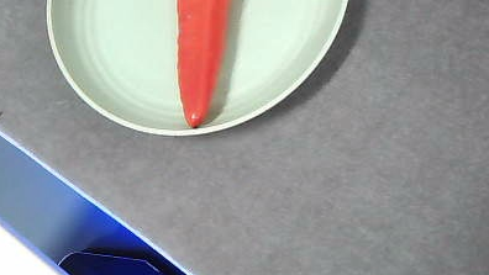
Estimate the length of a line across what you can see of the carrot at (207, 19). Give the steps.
Physical span: about 3.2 cm
Edge pixels: (177, 19), (227, 19)
Span in pixels = 227 - 177 = 50 px
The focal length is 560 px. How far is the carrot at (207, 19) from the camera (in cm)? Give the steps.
Depth = focal length * physical span / span in pixels = 560 * 3.2 / 50 = 35.8 cm
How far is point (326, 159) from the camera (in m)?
0.343
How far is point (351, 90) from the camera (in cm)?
34.7
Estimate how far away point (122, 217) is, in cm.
36.8
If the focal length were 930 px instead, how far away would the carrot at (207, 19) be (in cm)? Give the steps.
Depth = focal length * physical span / span in pixels = 930 * 3.2 / 50 = 59.5 cm
